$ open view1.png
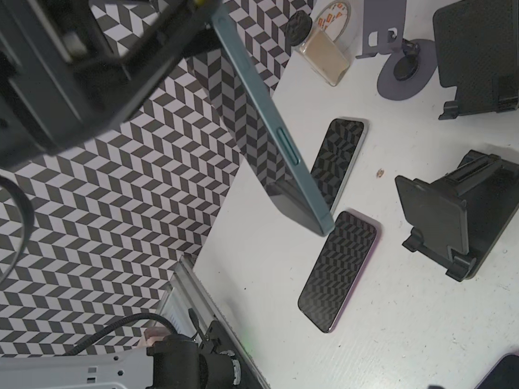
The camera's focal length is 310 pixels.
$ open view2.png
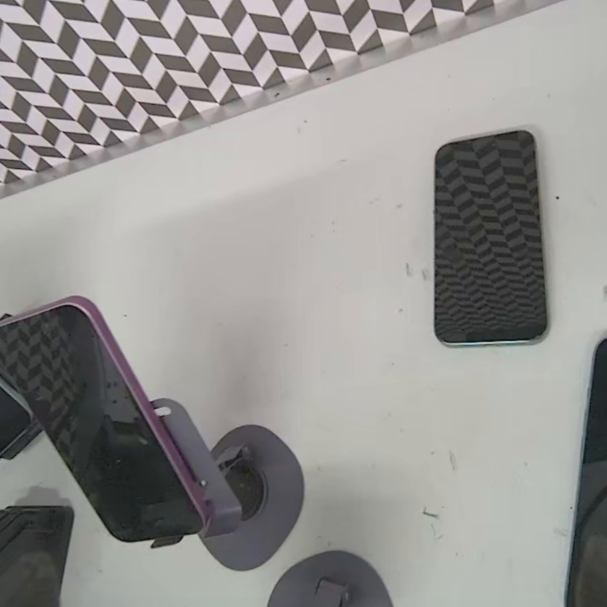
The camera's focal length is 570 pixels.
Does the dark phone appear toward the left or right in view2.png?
Right.

